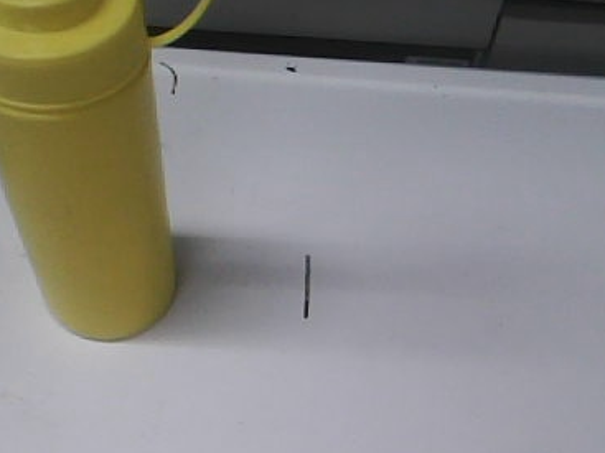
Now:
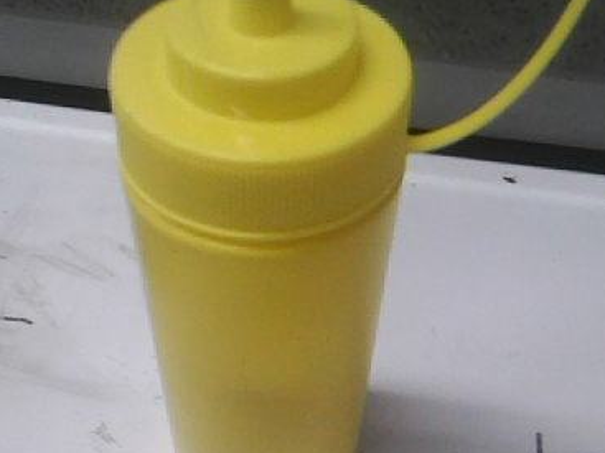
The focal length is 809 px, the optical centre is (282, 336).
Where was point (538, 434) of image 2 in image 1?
[307, 255]
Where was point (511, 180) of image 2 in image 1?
[292, 69]
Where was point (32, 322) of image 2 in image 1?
out of view
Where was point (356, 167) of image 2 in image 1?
[106, 59]
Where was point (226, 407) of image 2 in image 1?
[60, 233]
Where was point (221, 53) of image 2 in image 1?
out of view
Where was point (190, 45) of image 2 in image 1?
out of view
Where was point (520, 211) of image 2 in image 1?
[299, 93]
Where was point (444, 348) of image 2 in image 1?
[241, 201]
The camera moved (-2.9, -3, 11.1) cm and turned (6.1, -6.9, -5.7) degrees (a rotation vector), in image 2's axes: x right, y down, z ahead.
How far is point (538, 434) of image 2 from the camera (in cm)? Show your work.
In image 1: (307, 255)
Lens distortion: small
Corrected for the turn = (307, 255) rotated by (-6.1, 6.9, 5.7) degrees = (409, 349)
Disparity in x = 409 - 538 = -129 px
Pixels from centre = 409 - 282 = 127 px
Depth = (focal length × move right - pixels from centre × move ahead) / disparity = (809 × (-2.9) - 127 × 11.1) / (-129) = (-2346.1 - 1409.7) / (-129) = -3755.8 / (-129) = 29.1 cm
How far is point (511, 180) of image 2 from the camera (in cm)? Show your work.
In image 1: (292, 69)
Lens distortion: small
Corrected for the turn = (292, 69) rotated by (-6.1, 6.9, 5.7) degrees = (410, 166)
Disparity in x = 410 - 511 = -101 px
Pixels from centre = 410 - 282 = 128 px
Depth = (focal length × move right - pixels from centre × move ahead) / disparity = (809 × (-2.9) - 128 × 11.1) / (-101) = (-2346.1 - 1420.8) / (-101) = -3766.9 / (-101) = 37.3 cm
